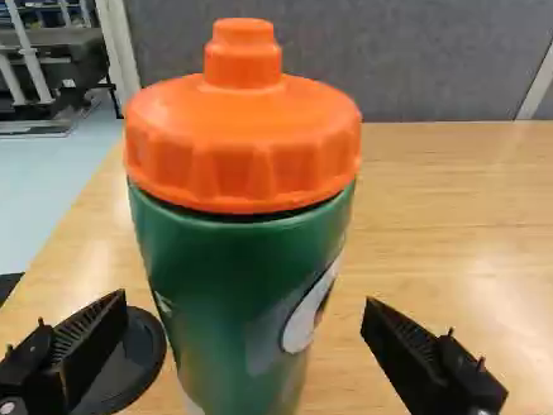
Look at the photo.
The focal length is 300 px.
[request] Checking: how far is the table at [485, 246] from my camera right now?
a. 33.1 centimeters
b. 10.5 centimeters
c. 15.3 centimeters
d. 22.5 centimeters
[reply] a.
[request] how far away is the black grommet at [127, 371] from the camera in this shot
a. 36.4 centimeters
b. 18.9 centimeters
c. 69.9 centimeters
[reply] b.
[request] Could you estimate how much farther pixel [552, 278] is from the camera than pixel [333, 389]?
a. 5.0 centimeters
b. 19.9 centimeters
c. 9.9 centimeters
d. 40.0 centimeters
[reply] c.
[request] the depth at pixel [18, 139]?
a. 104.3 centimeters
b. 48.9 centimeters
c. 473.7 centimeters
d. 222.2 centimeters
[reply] d.
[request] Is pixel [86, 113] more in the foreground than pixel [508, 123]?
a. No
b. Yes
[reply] a.
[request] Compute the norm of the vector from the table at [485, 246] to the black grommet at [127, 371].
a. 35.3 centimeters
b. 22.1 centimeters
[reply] a.
